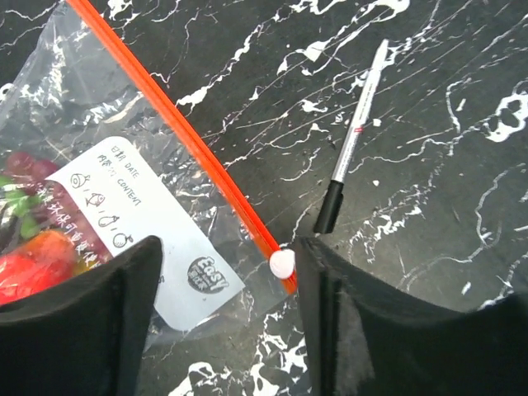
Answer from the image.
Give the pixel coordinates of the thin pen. 355,136
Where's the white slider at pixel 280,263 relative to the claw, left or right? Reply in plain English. To grasp the white slider at pixel 280,263, the jaws have to slide right.
